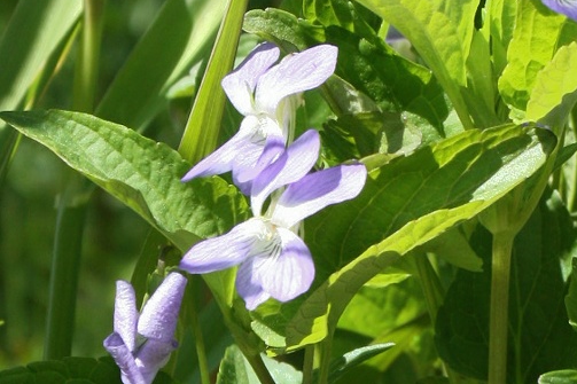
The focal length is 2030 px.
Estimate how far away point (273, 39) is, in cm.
28.4
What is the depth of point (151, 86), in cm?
36.2
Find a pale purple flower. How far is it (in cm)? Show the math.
Pixel: (278, 225)
Endpoints: (235, 287), (318, 135)
Apparent span = sqrt((318 - 235)^2 + (287 - 135)^2) = 173 px
True span ≈ 2.2 cm
Distance = focal length * true span / apparent span = 2030 * 2.2 / 173 = 25.8 cm
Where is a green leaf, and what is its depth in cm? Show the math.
Pixel: (406, 218)
Endpoints: (260, 328), (532, 130)
Apparent span = sqrt((532 - 260)^2 + (328 - 130)^2) = 336 px
True span ≈ 4.4 cm
Distance = focal length * true span / apparent span = 2030 * 4.4 / 336 = 26.6 cm
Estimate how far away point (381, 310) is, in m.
0.340
